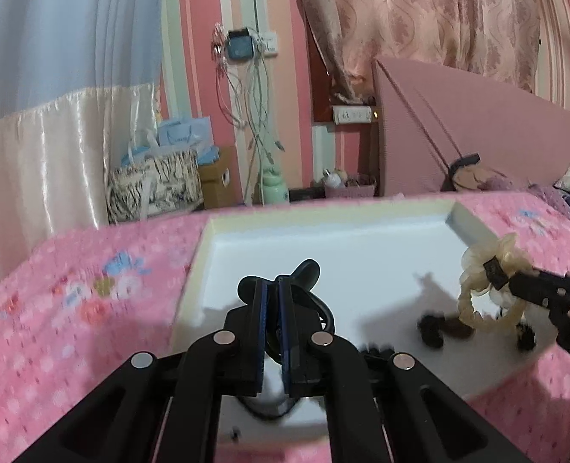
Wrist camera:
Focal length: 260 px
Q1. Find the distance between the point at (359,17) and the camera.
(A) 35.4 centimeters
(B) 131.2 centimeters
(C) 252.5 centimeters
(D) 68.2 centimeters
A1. D

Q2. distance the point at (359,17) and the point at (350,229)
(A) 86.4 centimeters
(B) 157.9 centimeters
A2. A

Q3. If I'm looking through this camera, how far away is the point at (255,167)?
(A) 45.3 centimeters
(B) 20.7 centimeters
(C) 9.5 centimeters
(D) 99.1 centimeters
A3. D

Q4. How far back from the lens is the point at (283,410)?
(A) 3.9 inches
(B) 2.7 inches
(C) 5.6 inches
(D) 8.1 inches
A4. C

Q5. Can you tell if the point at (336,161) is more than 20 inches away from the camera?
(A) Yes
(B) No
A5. A

